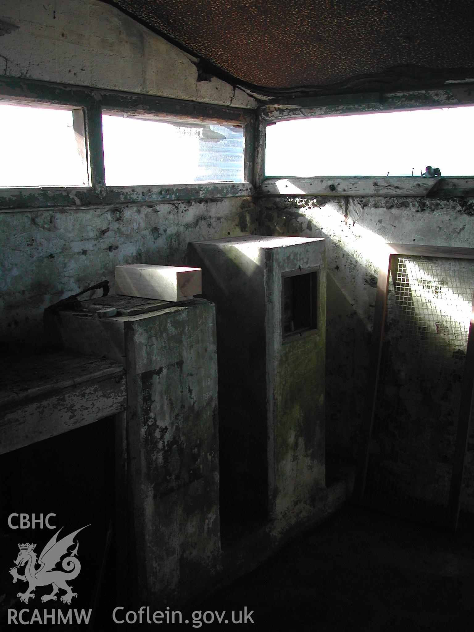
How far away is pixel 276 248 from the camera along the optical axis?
3133 millimetres

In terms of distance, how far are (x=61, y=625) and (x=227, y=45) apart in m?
3.01

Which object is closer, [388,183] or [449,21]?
[449,21]

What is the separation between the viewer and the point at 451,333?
3.65m

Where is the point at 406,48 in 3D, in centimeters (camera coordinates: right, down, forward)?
(89, -141, 299)

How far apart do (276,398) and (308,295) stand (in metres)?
0.69

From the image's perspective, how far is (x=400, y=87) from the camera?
11.8ft

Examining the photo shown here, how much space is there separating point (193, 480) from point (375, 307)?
181cm

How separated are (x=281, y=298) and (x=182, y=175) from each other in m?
1.12

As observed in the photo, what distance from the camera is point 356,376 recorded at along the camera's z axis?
13.5ft

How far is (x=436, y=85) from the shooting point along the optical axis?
11.5ft

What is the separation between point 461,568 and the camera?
3.23 meters

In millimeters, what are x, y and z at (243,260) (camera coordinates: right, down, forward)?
(36, -312, 3201)

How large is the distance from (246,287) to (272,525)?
141 centimetres

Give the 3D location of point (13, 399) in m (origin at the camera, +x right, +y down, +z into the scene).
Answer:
(-0.79, 0.29, 2.00)

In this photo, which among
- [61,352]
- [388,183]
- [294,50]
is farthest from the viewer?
[388,183]

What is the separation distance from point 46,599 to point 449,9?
9.88ft

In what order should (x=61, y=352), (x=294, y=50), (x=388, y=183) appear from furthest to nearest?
(x=388, y=183) > (x=294, y=50) > (x=61, y=352)

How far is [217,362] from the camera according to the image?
10.7ft

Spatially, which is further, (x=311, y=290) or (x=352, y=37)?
(x=311, y=290)

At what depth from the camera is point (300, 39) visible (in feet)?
9.95

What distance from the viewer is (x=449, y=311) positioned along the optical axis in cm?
365

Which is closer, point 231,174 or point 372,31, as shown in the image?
point 372,31
